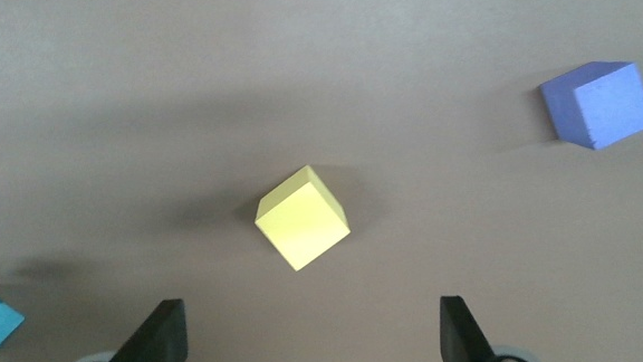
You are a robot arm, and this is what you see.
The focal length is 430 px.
Based on the photo, which is closer to the gripper's fingertips: the small blue matte foam cube at [597, 102] or the yellow block at [301, 219]? Format: JSON -> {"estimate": "yellow block"}
which direction does the blue block at [1, 320] have to move sideways to be centered in the pic? Format: JSON -> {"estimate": "right"}
When the yellow block at [301, 219] is moved to the blue block at [1, 320], is the motion up or down in the image? Format: JSON -> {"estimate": "down"}
